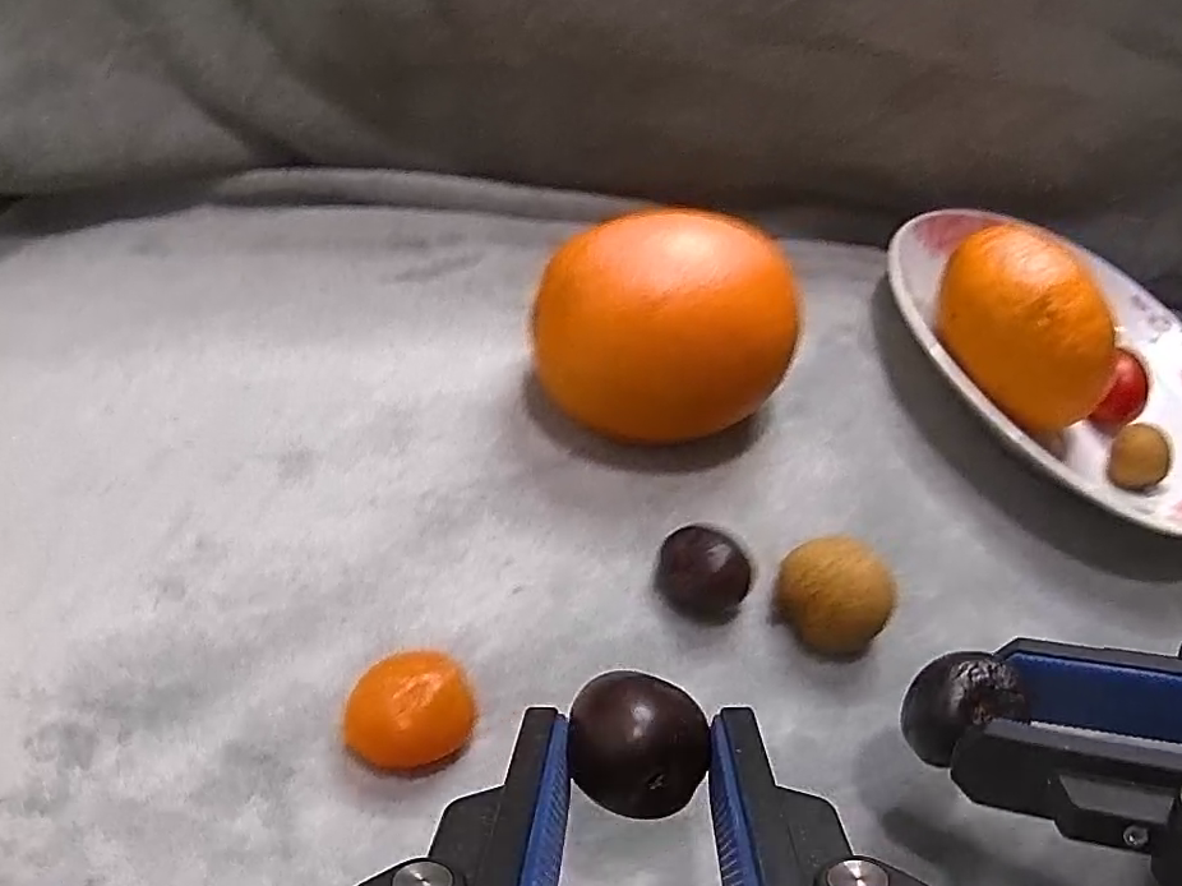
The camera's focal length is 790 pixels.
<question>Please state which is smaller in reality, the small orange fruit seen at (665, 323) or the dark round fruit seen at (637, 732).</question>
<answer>The dark round fruit</answer>
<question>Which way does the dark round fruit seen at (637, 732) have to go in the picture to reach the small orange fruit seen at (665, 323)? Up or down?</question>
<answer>Up</answer>
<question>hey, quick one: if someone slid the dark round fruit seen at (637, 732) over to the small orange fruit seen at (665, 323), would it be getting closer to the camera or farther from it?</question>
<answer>Farther</answer>
